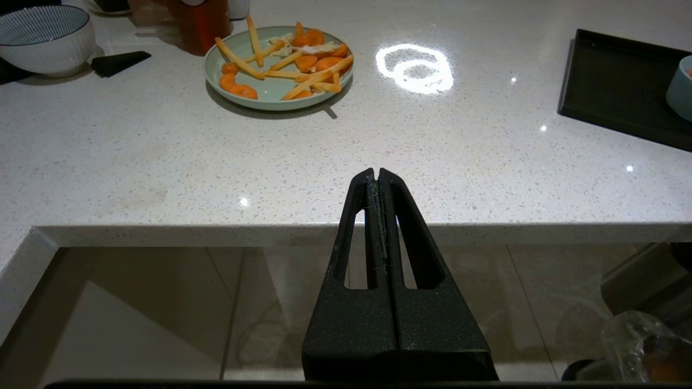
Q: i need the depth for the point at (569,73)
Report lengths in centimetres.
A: 48.0 centimetres
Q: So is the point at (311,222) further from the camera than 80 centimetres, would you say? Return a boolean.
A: false
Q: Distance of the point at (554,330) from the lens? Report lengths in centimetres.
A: 114.2 centimetres
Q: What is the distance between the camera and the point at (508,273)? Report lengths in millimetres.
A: 1276 millimetres
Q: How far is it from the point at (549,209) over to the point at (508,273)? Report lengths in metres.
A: 1.045 metres
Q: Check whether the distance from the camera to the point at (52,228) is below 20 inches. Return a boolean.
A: true
